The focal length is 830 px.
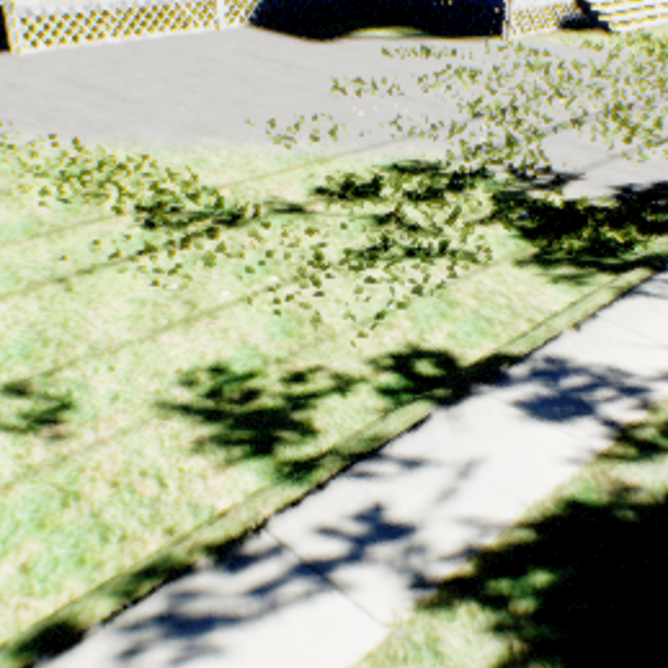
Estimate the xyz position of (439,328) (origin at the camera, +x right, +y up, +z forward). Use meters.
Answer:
(1.02, 0.06, 7.69)

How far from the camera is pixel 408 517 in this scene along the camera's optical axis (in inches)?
213

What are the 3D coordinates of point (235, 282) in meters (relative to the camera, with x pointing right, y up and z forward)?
(-0.96, 0.54, 8.51)

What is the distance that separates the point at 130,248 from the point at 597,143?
7.66 metres

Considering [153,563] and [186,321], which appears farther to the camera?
[186,321]

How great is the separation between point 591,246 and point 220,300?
4.27m

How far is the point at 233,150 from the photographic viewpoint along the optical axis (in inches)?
479

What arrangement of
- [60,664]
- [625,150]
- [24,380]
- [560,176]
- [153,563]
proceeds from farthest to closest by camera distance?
[625,150], [560,176], [24,380], [153,563], [60,664]

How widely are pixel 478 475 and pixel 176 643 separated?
227 cm

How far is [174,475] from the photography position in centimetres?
594

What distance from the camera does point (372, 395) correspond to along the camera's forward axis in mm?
6756

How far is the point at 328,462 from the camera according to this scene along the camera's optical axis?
19.3 ft

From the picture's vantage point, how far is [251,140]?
12.6m

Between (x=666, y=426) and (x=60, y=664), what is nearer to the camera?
(x=60, y=664)

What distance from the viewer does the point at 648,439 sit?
6046mm

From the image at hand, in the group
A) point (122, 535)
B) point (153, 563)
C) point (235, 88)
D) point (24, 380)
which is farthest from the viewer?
point (235, 88)

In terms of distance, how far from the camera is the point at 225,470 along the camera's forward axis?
5.98 metres

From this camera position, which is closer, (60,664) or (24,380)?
(60,664)

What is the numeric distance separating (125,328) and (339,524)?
10.8ft

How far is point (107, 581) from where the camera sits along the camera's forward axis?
5086mm

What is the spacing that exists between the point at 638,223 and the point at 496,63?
9242 millimetres

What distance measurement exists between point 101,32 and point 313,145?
387 inches

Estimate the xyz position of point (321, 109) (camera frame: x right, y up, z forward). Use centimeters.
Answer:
(-18, 390, 1421)
